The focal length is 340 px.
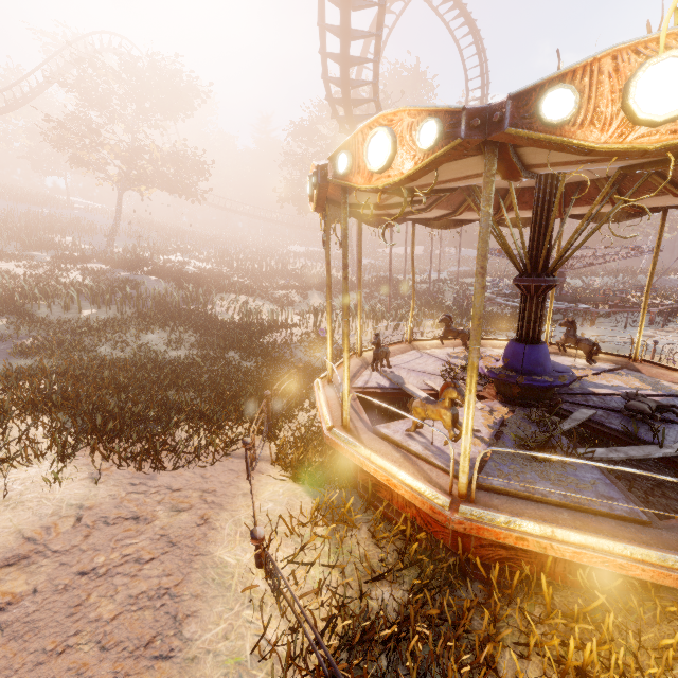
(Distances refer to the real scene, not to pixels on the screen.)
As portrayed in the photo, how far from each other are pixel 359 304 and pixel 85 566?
6.54 metres

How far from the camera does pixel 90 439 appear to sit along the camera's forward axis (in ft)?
18.0

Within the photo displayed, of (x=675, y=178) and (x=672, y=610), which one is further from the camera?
(x=675, y=178)

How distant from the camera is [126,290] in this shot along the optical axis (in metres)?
16.5

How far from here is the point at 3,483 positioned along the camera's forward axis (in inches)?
172

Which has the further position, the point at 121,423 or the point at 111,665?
the point at 121,423

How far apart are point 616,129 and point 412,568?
15.3 ft

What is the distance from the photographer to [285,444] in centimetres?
698

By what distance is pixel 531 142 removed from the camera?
2.51m

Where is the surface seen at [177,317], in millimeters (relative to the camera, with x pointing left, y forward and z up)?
(7115, 14930, 956)

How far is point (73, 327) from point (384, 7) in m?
15.1

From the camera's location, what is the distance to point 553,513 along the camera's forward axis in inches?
133

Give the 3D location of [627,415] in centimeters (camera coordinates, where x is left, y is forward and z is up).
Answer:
(-438, 515, -117)

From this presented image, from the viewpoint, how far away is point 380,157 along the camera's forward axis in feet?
10.7

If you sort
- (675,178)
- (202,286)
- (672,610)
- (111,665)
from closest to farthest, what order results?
(111,665) → (672,610) → (675,178) → (202,286)

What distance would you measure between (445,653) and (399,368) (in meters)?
5.35

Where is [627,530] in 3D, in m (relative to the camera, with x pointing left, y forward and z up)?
(-2.69, 3.16, -1.78)

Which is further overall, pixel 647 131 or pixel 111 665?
pixel 111 665

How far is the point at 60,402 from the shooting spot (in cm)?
630

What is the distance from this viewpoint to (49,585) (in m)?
3.21

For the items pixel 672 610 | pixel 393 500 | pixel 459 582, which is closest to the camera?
pixel 672 610

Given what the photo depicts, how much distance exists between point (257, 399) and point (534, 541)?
7329 millimetres

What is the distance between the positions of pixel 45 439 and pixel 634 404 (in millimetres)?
9278
